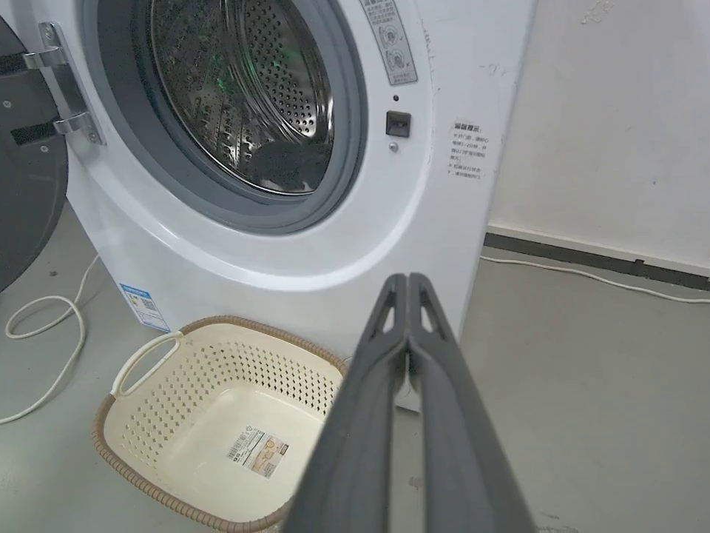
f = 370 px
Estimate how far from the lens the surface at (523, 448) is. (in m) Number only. 0.550
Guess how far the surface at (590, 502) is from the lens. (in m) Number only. 0.484
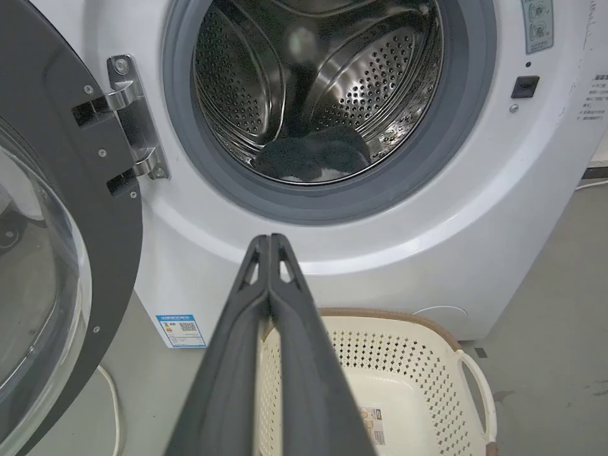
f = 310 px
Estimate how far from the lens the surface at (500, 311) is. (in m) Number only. 0.549
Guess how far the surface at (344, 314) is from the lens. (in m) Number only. 0.514
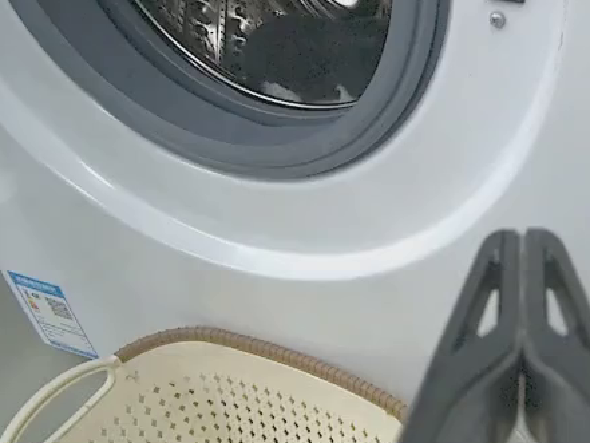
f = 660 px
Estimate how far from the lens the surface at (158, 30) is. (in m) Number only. 0.596
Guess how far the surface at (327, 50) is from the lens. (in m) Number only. 0.602
